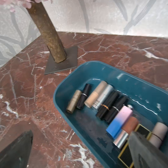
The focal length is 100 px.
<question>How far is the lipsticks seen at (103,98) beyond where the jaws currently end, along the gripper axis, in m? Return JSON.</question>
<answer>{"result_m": 0.154}</answer>
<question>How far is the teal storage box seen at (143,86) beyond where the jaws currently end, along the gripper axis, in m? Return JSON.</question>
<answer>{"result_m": 0.128}</answer>
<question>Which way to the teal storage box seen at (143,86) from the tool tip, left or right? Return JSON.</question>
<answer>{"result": "right"}</answer>
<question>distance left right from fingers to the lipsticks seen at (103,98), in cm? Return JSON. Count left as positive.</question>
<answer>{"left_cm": -5.9}</answer>
